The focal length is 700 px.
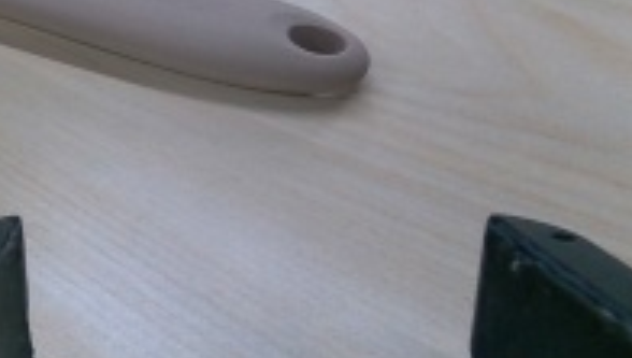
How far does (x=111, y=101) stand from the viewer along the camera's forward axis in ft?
0.554

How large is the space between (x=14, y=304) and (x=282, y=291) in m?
0.059

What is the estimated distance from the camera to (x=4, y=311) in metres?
0.084

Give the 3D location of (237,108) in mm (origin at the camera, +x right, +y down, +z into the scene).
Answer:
(-19, -17, 165)

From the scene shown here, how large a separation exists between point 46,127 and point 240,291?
0.224 ft

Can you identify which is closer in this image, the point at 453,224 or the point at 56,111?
the point at 453,224

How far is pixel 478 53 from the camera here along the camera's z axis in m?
0.170

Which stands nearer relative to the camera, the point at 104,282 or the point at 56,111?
the point at 104,282

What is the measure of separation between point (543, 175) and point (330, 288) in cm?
4.8

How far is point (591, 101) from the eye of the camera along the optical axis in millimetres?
159

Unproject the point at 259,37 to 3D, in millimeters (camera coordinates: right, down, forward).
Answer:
(-13, -32, 161)

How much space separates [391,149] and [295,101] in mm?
26

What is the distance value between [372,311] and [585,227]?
43 millimetres

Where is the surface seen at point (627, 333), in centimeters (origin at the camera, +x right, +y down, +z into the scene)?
(3.0, 1.5, 7.4)

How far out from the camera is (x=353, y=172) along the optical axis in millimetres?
152

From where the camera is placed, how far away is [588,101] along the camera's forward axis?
159 mm

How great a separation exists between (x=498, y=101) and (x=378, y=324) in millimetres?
59

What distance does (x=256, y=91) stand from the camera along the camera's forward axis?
167mm

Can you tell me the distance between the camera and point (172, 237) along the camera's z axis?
14.5 cm

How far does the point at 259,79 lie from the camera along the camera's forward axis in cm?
16.2
